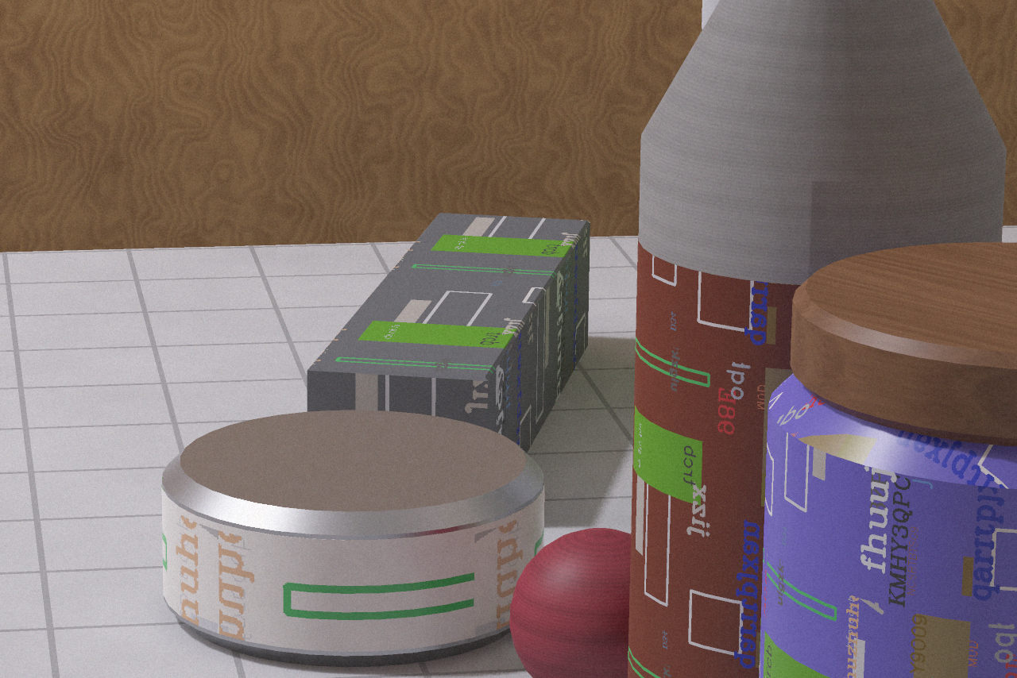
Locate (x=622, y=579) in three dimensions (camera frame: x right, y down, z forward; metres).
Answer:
(0.023, 0.049, 0.711)

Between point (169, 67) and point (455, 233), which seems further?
point (169, 67)

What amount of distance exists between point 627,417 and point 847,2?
33.1 cm

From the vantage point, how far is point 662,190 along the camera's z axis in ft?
2.06

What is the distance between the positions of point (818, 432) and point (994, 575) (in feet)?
0.12

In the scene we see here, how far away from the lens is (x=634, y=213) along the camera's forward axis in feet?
4.17

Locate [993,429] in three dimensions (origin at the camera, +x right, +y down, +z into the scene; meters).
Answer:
(0.074, 0.014, 0.535)

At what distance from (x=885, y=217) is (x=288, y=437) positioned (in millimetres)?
219

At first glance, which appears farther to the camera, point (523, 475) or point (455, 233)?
point (455, 233)

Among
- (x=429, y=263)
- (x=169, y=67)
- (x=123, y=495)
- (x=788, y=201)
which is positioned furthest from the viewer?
(x=169, y=67)

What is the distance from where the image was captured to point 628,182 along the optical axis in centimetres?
126.8

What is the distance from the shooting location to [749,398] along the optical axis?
2.044 ft

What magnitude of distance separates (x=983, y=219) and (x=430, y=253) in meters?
0.34

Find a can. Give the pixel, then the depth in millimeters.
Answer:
(349,536), 738 millimeters

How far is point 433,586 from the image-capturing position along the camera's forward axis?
74.6 centimetres

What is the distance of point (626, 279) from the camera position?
1084 millimetres

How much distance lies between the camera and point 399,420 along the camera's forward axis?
0.81m

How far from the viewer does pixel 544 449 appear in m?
0.91
